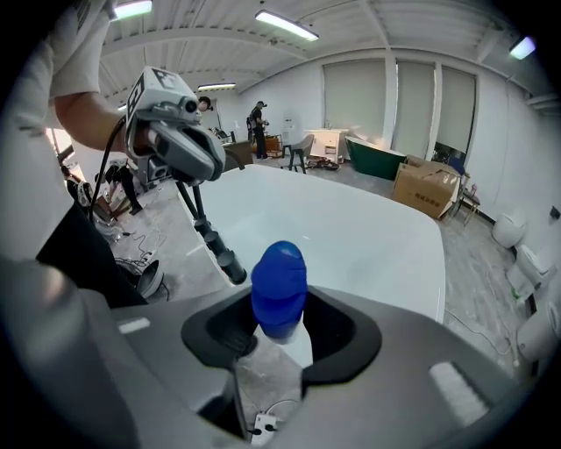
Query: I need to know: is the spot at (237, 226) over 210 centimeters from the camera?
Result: No.
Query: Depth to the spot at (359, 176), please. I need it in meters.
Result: 2.429 meters.
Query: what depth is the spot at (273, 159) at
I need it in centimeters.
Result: 390.3 centimeters.
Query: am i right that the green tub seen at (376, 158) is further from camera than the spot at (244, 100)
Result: No.
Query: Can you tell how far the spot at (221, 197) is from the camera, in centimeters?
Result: 101.2 centimeters.
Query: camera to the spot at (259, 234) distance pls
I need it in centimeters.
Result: 87.9 centimeters.
